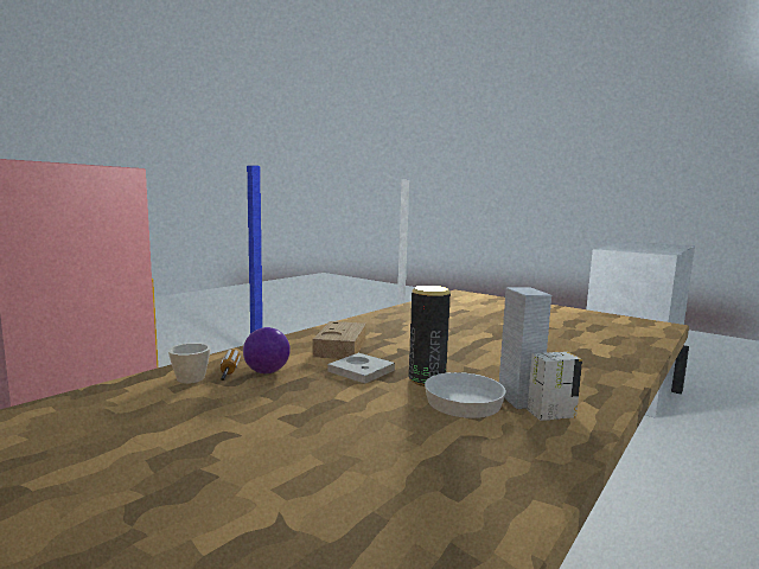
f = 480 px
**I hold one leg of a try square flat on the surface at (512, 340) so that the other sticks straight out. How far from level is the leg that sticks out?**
0°.

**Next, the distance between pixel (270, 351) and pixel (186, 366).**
11.1 centimetres.

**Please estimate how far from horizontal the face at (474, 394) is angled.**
1°.

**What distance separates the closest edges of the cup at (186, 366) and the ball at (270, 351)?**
4.4 centimetres.

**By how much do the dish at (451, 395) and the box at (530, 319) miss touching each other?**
0.6 centimetres.

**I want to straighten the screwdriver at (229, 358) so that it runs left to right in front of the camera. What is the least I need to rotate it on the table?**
81°.

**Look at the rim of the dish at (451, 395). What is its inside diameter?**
9.8 centimetres.

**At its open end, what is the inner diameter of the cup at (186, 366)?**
4.7 centimetres.

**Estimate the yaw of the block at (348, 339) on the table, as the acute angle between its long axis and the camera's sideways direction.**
83°.

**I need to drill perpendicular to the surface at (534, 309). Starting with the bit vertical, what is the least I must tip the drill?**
90°.

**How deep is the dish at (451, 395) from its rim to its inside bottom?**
1.6 centimetres.

